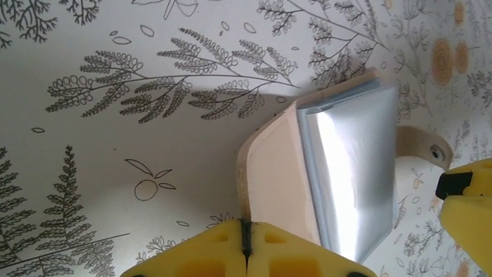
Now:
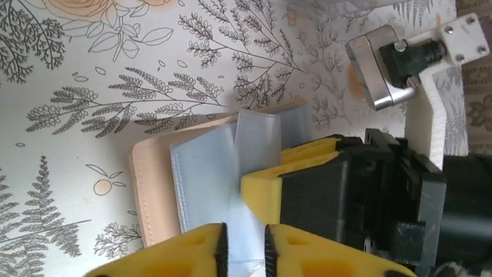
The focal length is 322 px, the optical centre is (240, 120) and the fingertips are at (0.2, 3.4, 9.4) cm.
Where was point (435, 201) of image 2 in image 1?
out of view
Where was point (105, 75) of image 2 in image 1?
[153, 37]
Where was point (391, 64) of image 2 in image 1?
out of view
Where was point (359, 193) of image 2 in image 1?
out of view
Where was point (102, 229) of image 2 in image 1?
[144, 245]
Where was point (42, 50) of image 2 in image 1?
out of view
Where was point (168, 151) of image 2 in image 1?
[232, 143]
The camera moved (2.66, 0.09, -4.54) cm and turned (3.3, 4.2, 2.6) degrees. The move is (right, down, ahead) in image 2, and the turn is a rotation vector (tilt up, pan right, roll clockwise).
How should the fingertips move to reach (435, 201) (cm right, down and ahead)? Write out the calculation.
In image 1: out of view, so can't triangulate
Estimated depth ≈ 13.6 cm
Right of the camera ≈ 8.4 cm
Down from the camera ≈ 3.4 cm
From the fingertips = (right, down, depth) - fingertips = (8.4, 3.4, 13.6) - (0.2, 3.4, 9.4) = (8.2, 0.0, 4.2) cm
Between the fingers? no
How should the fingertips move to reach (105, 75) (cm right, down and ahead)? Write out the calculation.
In image 1: (153, 37)
Lens distortion: small
Without the rotation = (153, 37) rotated by (-3.3, -4.2, -2.6) degrees = (125, 59)
Parallax in x = 125 - 105 = 20 px
Pixels from centre = 125 - 240 = -115 px
Depth = (focal length · move right - pixels from centre · move ahead) / parallax = (322 · 2.66 - (-115) · (-4.54)) / 20 = (856.52 - 522.1) / 20 = 334.42 / 20 = 16.7 cm
Right of the camera = (x - centre x) · depth / focal length = (105 - 240) · 16.7 / 322 = -7.0 cm
Down from the camera = (y - centre y) · depth / focal length = (75 - 120) · 16.7 / 322 = -2.3 cm
From the fingertips = (right, down, depth) - fingertips = (-7.0, -2.3, 16.7) - (0.2, 3.4, 9.4) = (-7.2, -5.7, 7.3) cm
Between the fingers? no
